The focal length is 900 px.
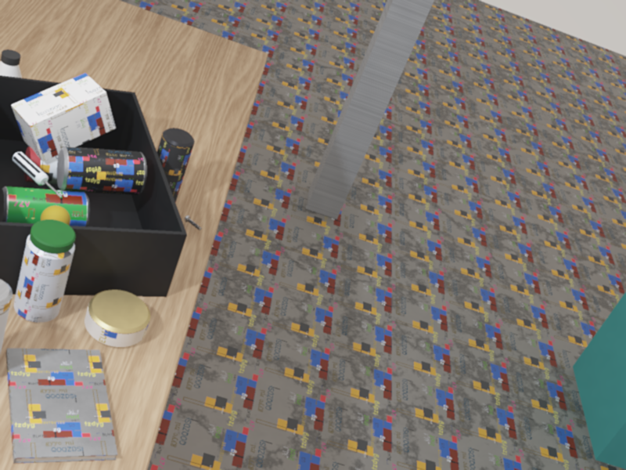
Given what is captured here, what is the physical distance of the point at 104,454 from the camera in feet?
3.465

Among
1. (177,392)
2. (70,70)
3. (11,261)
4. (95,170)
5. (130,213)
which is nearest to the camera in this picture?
(11,261)

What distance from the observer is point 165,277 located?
1.300 metres

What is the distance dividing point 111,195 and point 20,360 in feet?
1.358

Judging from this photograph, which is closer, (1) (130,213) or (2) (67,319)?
(2) (67,319)

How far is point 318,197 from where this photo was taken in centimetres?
298.0

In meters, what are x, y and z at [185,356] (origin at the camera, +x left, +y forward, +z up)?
(0.324, 2.280, -0.308)

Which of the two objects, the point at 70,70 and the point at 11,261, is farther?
the point at 70,70

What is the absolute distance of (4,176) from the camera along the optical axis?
1.415m

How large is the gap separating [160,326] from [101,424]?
214mm

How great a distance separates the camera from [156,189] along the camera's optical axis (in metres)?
1.373

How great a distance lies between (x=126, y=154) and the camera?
4.419 ft

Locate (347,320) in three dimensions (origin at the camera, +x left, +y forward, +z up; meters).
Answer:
(-0.102, 2.619, -0.250)

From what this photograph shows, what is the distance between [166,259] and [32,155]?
300 millimetres

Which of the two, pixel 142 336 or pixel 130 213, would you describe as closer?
pixel 142 336

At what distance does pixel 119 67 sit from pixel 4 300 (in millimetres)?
904

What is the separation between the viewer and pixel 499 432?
2.460 metres

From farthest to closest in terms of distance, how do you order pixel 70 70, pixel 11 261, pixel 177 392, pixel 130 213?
pixel 177 392 → pixel 70 70 → pixel 130 213 → pixel 11 261

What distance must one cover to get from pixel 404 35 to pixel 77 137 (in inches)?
57.80

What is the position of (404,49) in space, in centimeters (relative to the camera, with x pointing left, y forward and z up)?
(-27.4, 267.1, 55.2)

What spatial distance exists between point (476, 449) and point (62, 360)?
58.97 inches

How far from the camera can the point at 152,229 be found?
138.0cm

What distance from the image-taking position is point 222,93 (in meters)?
1.890
